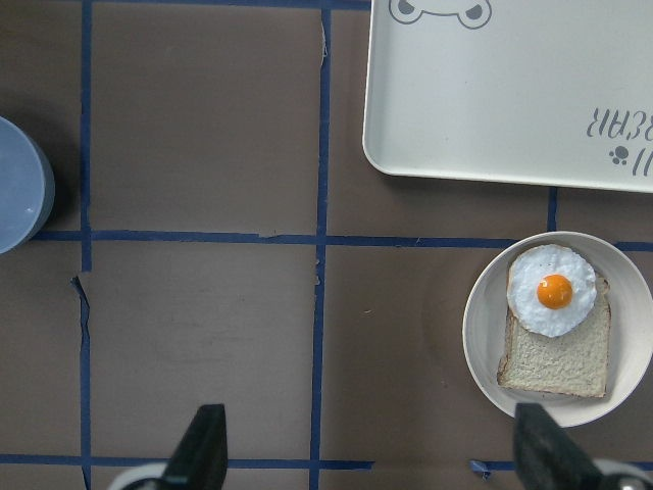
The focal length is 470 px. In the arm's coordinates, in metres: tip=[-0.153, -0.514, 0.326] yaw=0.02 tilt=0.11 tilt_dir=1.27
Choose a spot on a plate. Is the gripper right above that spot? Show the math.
Plate: pixel (629, 296)
Spot straight below the gripper: (333, 299)
Offset right in the picture ≈ 0.298 m
Offset up in the picture ≈ -0.002 m
Picture right, in the arm's axes = (cos(yaw), sin(yaw)) = (cos(0.02), sin(0.02)) = (1.000, 0.020)
Picture up, in the arm's axes = (-sin(yaw), cos(yaw)) = (-0.020, 1.000)
Move = offset right * picture right + offset up * picture up = 0.298 * (1.000, 0.020) + (-0.002) * (-0.020, 1.000) = (0.298, 0.004) m
Target = tip + move = (-0.153, -0.514) + (0.298, 0.004) = (0.145, -0.510) m
Distance to move = sqrt(0.298^2 + 0.004^2) = 0.298 m
Lined up (within 0.02 m)? 0.298 >= 0.02, so no
